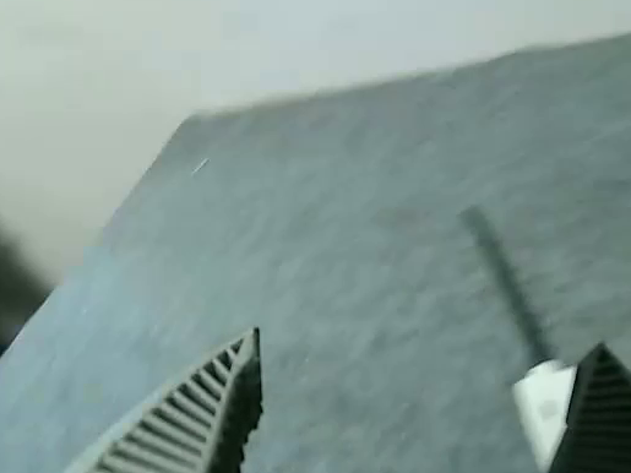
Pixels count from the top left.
Of the spot at x=605, y=369 and the spot at x=401, y=270, the more distant from the viewpoint is the spot at x=401, y=270.
The actual distance between the spot at x=251, y=351 and the spot at x=9, y=115 is close to 801 mm.
From the look of it, the spot at x=423, y=219 is 357 mm from the camera.
The camera sees the spot at x=9, y=115 at a depth of 774 mm.
Comparing how far the spot at x=45, y=129 and the spot at x=213, y=298 are from the camera, the nearer is the spot at x=213, y=298.
